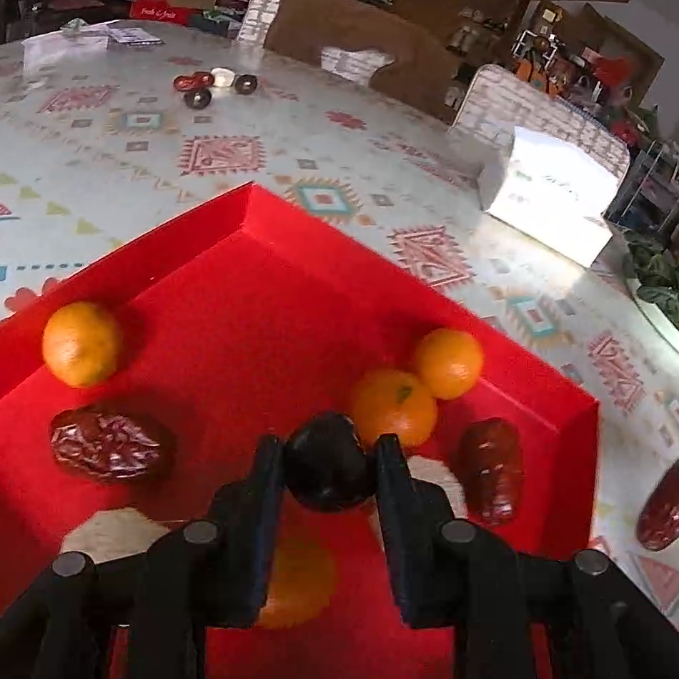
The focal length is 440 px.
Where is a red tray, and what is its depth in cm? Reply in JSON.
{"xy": [254, 314], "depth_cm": 21.4}
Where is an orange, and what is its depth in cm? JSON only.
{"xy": [79, 336], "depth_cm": 13.9}
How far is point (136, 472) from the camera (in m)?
0.126
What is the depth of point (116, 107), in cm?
33.7
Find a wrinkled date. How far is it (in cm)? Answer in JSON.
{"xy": [99, 443], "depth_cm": 12.3}
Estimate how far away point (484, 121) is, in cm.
79.2
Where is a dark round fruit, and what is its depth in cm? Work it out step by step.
Location: (329, 472)
Edges: (304, 425), (347, 508)
Size in the image = √((347 − 304)² + (508 − 425)²) = 93 px
Actual size ≈ 2.5 cm
Distance from the camera = focal length × actual size ÷ size in the image = 440 × 2.5 ÷ 93 = 11.8 cm
